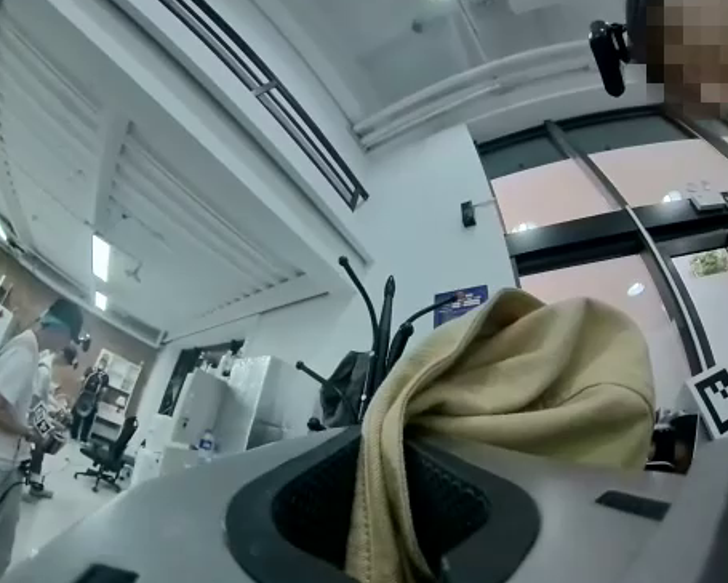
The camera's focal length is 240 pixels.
Does the surface at (x=245, y=231) lie beyond 3.8 meters of the camera? Answer yes or no. Answer: No
Does the surface at (x=253, y=332) lie beyond 5.7 meters of the camera? Answer yes or no. Answer: No
Does the surface at (x=570, y=260) lie beyond 0.6 meters of the camera? Answer yes or no. Answer: Yes
Does the surface at (x=437, y=284) lie beyond 0.8 meters of the camera? Answer yes or no. Answer: Yes
